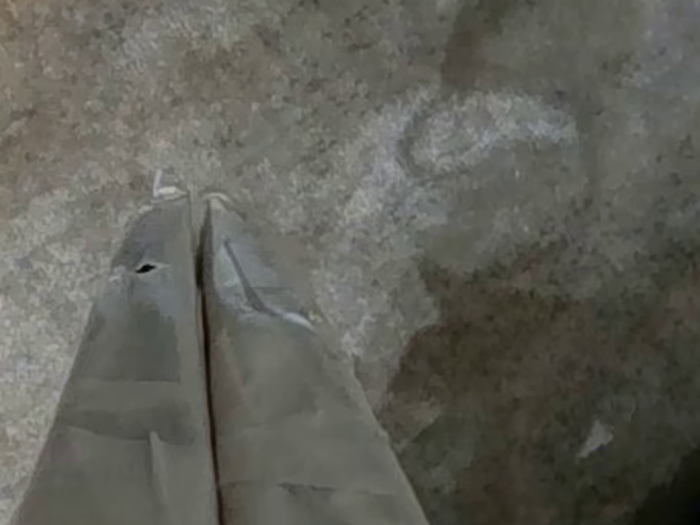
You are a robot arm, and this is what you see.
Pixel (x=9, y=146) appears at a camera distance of 464 mm.
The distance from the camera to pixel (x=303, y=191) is 500 mm.
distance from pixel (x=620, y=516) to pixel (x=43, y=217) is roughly 341 mm
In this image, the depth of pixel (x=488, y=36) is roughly 503 mm.
